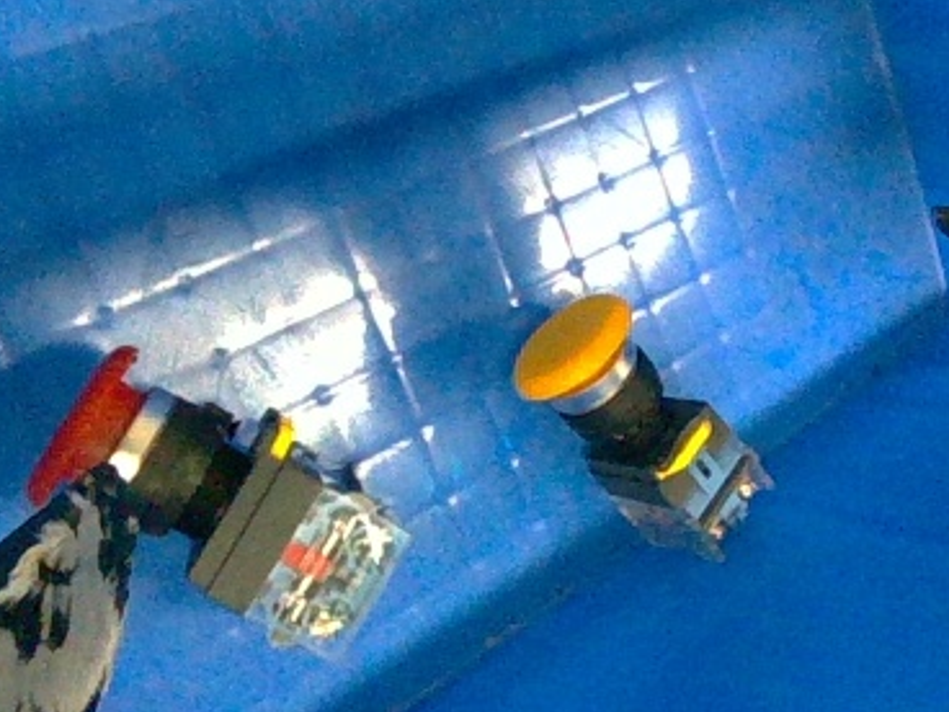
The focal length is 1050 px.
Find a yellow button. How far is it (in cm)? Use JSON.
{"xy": [573, 352], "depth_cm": 27.8}
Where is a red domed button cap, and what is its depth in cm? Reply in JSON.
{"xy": [86, 442], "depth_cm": 21.4}
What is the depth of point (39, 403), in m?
0.234
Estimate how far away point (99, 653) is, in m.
0.093
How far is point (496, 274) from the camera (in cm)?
29.8
